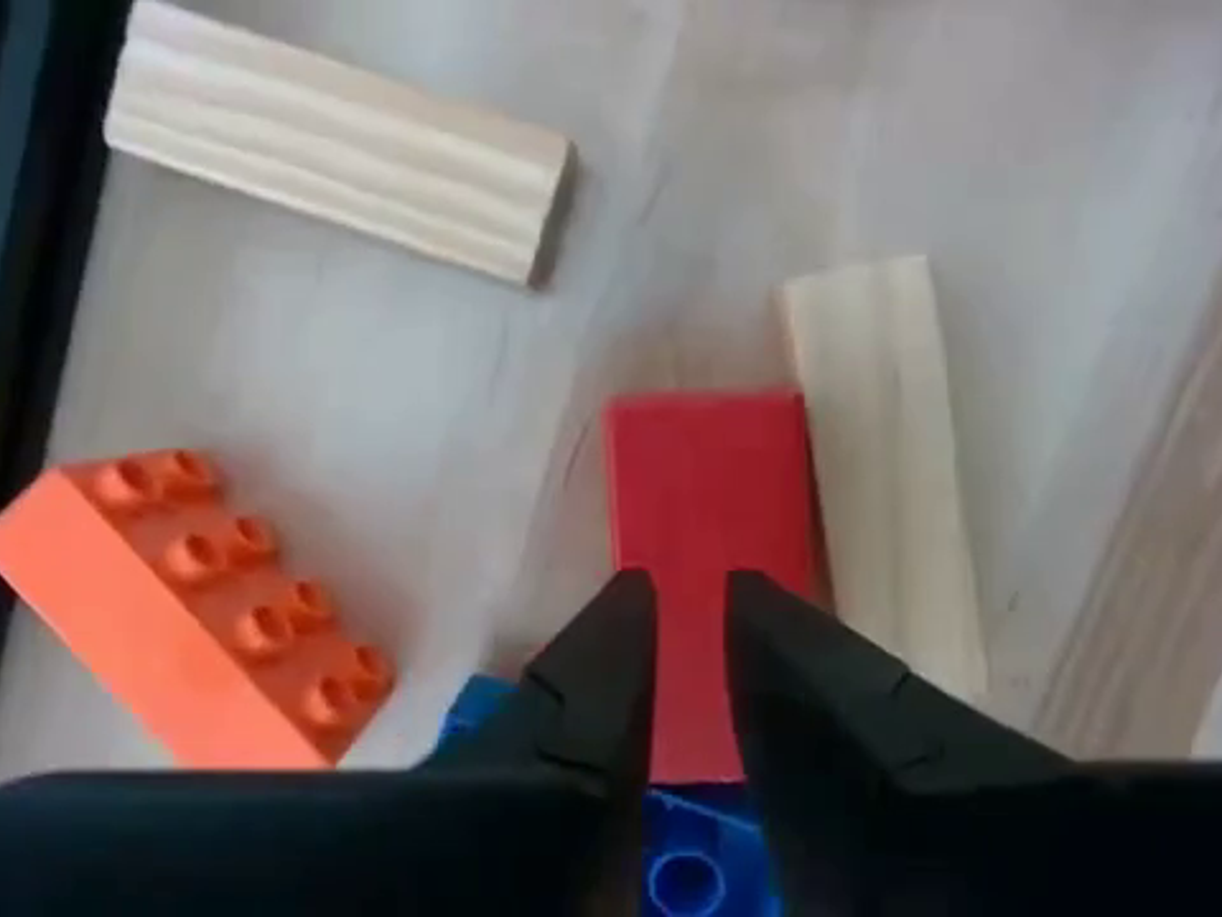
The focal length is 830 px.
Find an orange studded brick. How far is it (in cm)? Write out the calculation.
Location: (189, 604)
Endpoints: (110, 691), (274, 538)
Span in pixels = √((274 - 110)² + (691 - 538)²) = 224 px
Physical span ≈ 3.6 cm
Distance from the camera = focal length × physical span / span in pixels = 830 × 3.6 / 224 = 13.3 cm
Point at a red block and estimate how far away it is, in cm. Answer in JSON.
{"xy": [714, 551], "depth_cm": 12.2}
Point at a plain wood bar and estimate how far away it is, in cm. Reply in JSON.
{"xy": [884, 459], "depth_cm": 13.7}
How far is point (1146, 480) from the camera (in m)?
0.150
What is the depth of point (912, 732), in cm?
6.3
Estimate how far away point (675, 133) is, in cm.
14.8
